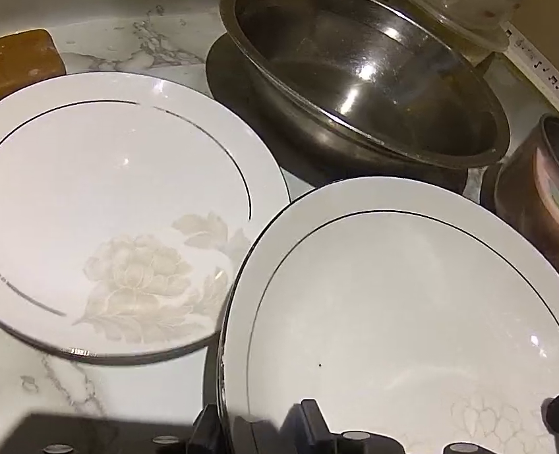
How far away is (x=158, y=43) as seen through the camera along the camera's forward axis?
0.976 feet

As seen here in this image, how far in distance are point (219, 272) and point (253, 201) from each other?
4.0 centimetres

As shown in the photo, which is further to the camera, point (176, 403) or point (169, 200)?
point (169, 200)

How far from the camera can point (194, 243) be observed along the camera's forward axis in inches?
8.50

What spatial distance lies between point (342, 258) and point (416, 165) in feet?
0.216

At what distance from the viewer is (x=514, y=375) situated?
208 millimetres

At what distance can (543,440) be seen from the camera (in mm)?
185

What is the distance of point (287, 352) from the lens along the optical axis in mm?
174

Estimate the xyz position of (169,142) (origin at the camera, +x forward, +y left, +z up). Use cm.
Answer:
(23.9, 5.3, 4.2)

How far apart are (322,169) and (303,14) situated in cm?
11.7

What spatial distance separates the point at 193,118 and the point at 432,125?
0.522 ft

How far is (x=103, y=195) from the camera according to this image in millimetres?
212

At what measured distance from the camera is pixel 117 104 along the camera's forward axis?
0.239 meters

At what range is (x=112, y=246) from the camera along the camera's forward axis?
200 mm

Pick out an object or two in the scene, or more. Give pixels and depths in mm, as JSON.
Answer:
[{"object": "large steel bowl", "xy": [366, 68], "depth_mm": 335}, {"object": "white plate", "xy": [411, 312], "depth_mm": 211}, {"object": "brown soap bar", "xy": [16, 62], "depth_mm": 230}]

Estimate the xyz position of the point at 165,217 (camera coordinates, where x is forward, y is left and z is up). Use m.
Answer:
(0.218, 0.050, 0.005)

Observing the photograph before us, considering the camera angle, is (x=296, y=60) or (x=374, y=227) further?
(x=296, y=60)

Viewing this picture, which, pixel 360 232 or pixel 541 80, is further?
pixel 541 80
